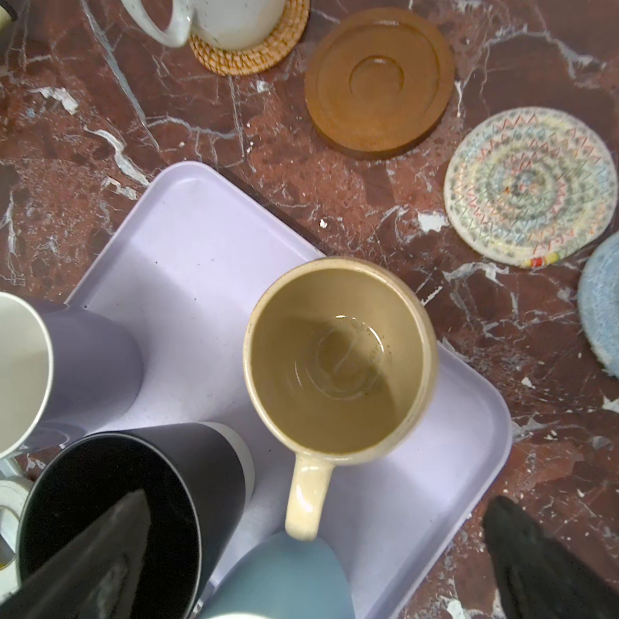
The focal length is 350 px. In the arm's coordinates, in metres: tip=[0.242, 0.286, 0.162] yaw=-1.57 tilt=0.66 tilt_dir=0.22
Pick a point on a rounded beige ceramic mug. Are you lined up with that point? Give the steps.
Rounded beige ceramic mug: at (339, 338)
Going straight down, the gripper lands at: (335, 463)
Gap right in the image ~ -0.005 m
Gap up in the image ~ 0.058 m
Image right, in the arm's axes = (cos(yaw), sin(yaw)) = (cos(-1.57), sin(-1.57)) = (0.001, -1.000)
Image up, in the arm's axes = (-sin(yaw), cos(yaw)) = (1.000, 0.001)
Move = gap right * image right + gap up * image up = -0.005 * (0.001, -1.000) + 0.058 * (1.000, 0.001) = (0.058, 0.005) m
Target = tip + move = (0.242, 0.286) + (0.058, 0.005) = (0.300, 0.291) m
Length of the move = sqrt(0.058**2 + 0.005**2) = 0.058 m
Lined up (within 0.02 m)? 0.058 >= 0.02, so no
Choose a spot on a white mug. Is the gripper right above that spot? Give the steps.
White mug: at (232, 24)
Going straight down, the gripper lands at: (335, 463)
Gap right in the image ~ -0.078 m
Gap up in the image ~ 0.269 m
Image right, in the arm's axes = (cos(yaw), sin(yaw)) = (cos(-1.57), sin(-1.57)) = (0.001, -1.000)
Image up, in the arm's axes = (-sin(yaw), cos(yaw)) = (1.000, 0.001)
Move = gap right * image right + gap up * image up = -0.078 * (0.001, -1.000) + 0.269 * (1.000, 0.001) = (0.269, 0.078) m
Target = tip + move = (0.242, 0.286) + (0.269, 0.078) = (0.511, 0.364) m
Length of the move = sqrt(0.269**2 + 0.078**2) = 0.280 m
Lined up (within 0.02 m)? 0.280 >= 0.02, so no
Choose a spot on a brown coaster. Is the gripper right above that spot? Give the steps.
Brown coaster: at (380, 74)
Going straight down, the gripper lands at: (335, 463)
Gap right in the image ~ 0.028 m
Gap up in the image ~ 0.246 m
Image right, in the arm's axes = (cos(yaw), sin(yaw)) = (cos(-1.57), sin(-1.57)) = (0.001, -1.000)
Image up, in the arm's axes = (-sin(yaw), cos(yaw)) = (1.000, 0.001)
Move = gap right * image right + gap up * image up = 0.028 * (0.001, -1.000) + 0.246 * (1.000, 0.001) = (0.246, -0.028) m
Target = tip + move = (0.242, 0.286) + (0.246, -0.028) = (0.488, 0.258) m
Length of the move = sqrt(0.246**2 + (-0.028)**2) = 0.248 m
Lined up (within 0.02 m)? 0.248 >= 0.02, so no
